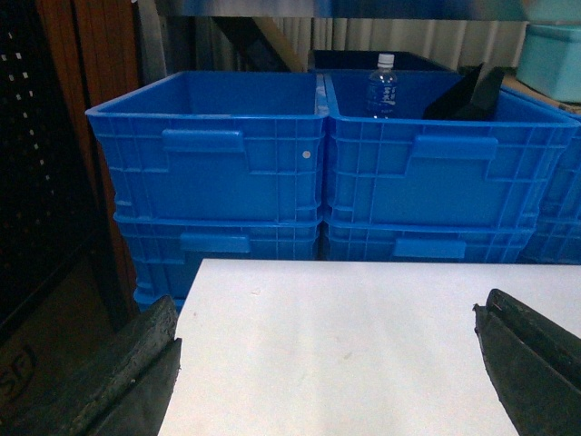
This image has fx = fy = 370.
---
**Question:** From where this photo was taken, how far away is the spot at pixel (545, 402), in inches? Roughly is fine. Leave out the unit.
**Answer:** 3

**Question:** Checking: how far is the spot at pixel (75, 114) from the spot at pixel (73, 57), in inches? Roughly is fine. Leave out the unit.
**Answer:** 5

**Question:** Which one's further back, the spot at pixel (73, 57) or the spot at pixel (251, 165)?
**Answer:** spot at pixel (73, 57)

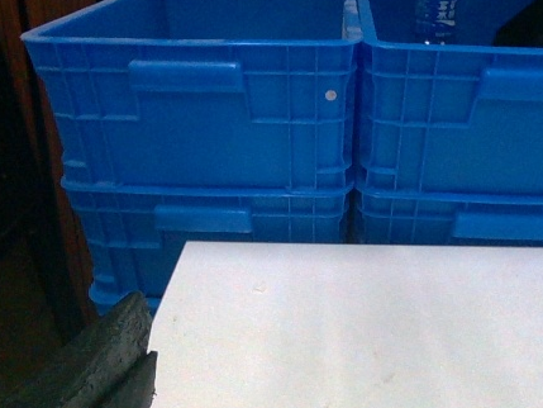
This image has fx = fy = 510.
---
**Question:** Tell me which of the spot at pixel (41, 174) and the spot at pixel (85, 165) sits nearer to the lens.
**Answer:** spot at pixel (85, 165)

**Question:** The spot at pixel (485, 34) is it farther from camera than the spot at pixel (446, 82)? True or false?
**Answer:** True.

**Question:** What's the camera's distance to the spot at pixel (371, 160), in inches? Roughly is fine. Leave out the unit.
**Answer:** 20

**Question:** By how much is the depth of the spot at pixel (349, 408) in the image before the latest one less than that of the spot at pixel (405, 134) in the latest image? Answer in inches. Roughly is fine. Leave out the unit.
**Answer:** 6

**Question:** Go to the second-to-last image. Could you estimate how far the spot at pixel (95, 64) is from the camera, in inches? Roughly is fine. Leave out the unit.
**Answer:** 31

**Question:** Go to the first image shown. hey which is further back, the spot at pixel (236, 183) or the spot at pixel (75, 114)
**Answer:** spot at pixel (75, 114)

